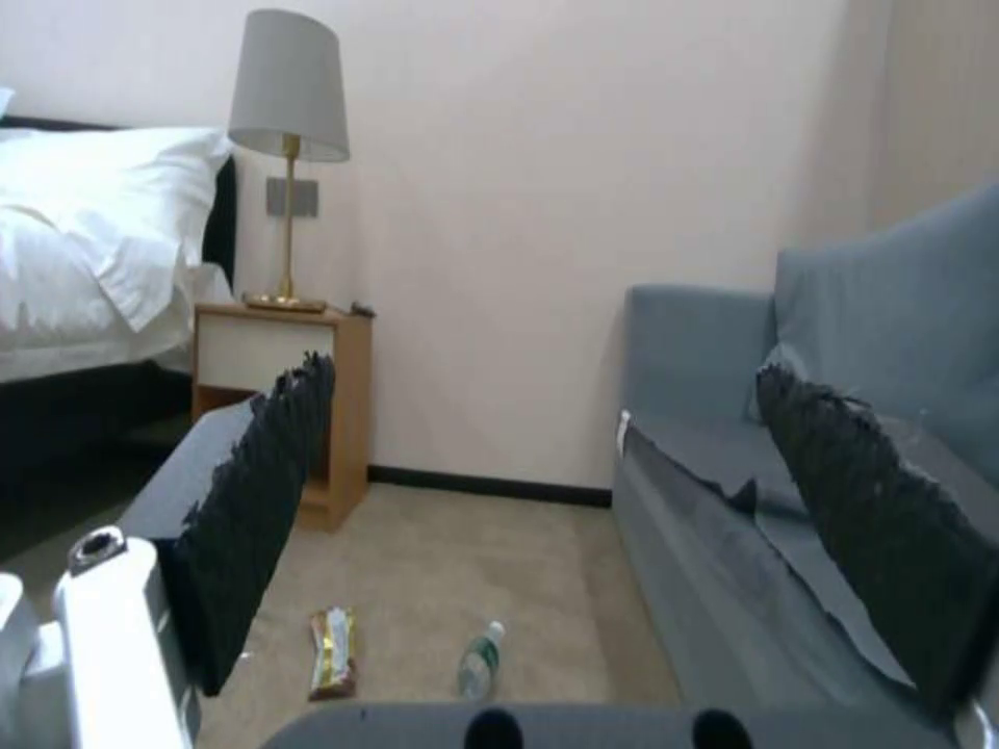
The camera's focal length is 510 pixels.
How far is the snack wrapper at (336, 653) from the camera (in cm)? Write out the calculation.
Physical size ≈ 7.5 cm
Edge pixels: (314, 653), (354, 653)
Apparent size = 354 − 314 = 40 px
Depth = focal length × physical size / apparent size = 510 × 7.5 / 40 = 95.6 cm
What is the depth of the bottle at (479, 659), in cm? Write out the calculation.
Physical size ≈ 6.9 cm
Edge pixels: (461, 656), (499, 664)
Apparent size = √((499 − 461)² + (664 − 656)²) = 39 px
Depth = focal length × physical size / apparent size = 510 × 6.9 / 39 = 90.2 cm
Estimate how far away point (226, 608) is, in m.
0.07
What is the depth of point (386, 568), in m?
1.23
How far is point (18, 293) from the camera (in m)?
0.90
